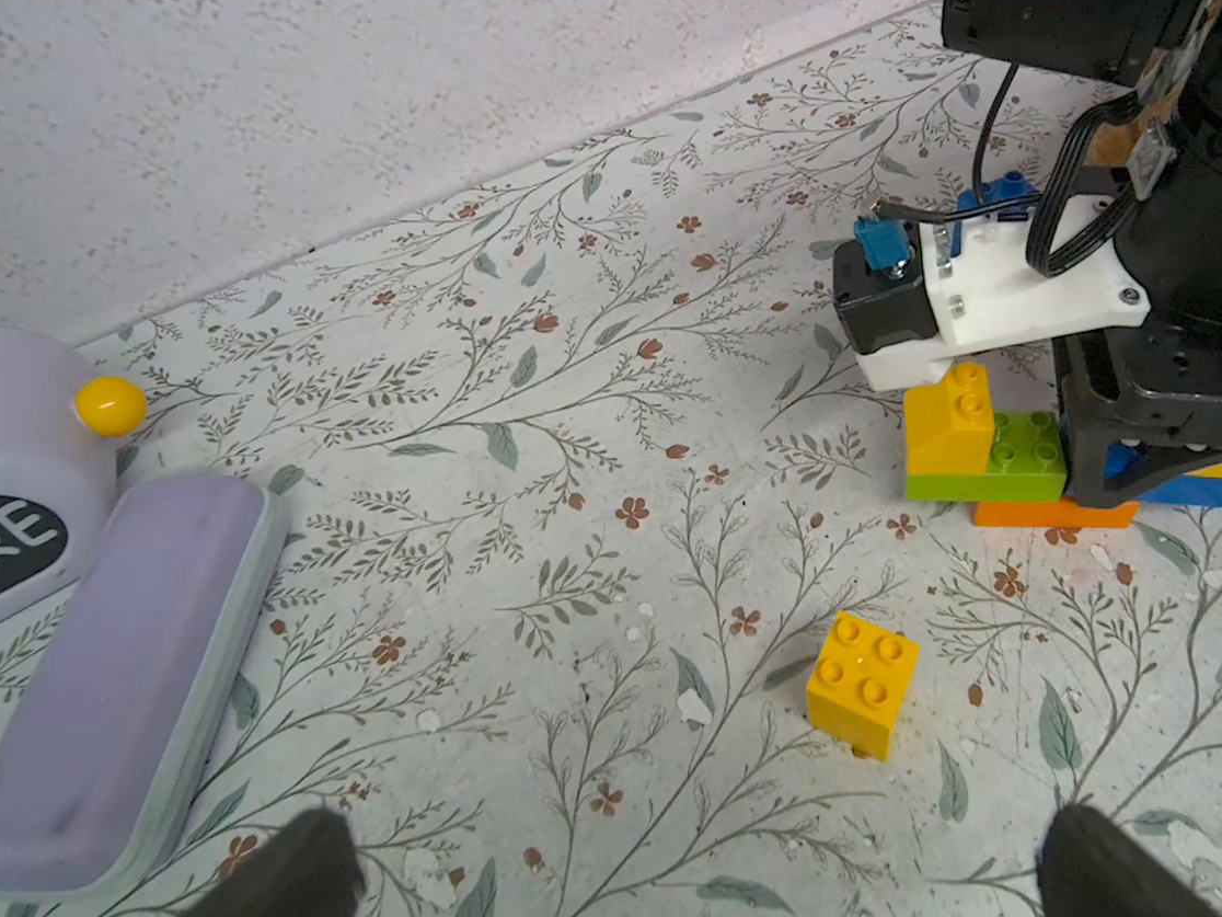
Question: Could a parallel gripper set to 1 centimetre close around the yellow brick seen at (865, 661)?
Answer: No.

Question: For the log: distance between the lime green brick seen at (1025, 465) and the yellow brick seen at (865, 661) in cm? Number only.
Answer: 9.8

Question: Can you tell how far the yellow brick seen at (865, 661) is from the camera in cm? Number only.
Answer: 26.4

